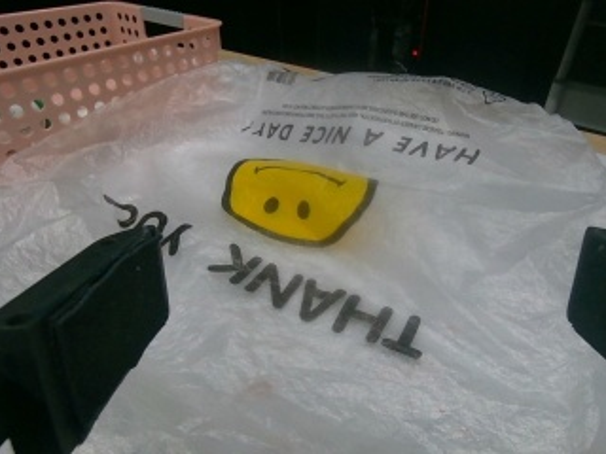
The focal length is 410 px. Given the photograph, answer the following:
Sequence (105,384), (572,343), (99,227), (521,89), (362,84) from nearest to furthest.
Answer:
1. (105,384)
2. (572,343)
3. (99,227)
4. (362,84)
5. (521,89)

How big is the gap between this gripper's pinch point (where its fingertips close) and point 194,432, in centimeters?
11.2

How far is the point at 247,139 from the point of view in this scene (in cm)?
37.4

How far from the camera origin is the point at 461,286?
21.4cm

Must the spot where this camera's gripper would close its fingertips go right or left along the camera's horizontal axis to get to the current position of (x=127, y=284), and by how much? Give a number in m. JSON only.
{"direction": "left", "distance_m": 0.047}

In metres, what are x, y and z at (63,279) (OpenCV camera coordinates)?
(-0.036, 0.008, 0.066)

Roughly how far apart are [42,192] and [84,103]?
0.263ft

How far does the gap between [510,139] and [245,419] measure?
23.0 centimetres

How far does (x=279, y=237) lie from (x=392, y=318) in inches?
3.63

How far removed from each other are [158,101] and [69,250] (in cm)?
18.1

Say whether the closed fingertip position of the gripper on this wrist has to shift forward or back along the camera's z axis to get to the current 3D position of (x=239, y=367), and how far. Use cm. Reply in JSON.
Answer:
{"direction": "forward", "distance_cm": 7.8}

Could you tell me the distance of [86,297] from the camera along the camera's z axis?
0.063 metres

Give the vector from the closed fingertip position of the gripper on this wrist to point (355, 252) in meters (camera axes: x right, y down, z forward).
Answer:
(0.015, 0.009, 0.134)

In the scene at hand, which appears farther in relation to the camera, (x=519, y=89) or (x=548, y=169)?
(x=519, y=89)

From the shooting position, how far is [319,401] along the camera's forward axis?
17.3 cm

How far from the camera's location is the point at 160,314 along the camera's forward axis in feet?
0.272

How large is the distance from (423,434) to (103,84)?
1.152ft

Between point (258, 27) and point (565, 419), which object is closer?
point (565, 419)

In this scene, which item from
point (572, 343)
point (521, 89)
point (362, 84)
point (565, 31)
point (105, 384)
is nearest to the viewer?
point (105, 384)

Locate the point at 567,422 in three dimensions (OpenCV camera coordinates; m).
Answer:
(0.104, 0.077, 0.153)

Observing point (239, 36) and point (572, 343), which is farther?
point (239, 36)

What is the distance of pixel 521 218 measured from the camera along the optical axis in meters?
0.222

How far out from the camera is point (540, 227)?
0.214m

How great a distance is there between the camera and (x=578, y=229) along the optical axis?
20.3cm

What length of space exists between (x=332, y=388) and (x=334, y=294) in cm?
5.6

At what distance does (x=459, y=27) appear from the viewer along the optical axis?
174.8 cm

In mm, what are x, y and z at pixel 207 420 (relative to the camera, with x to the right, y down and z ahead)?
(-39, 79, 171)
